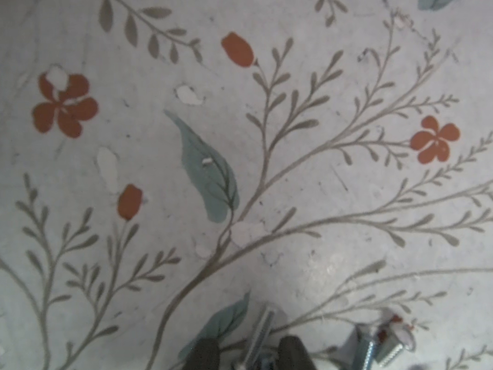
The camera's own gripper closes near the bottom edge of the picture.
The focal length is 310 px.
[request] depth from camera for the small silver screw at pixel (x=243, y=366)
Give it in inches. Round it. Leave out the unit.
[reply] 4
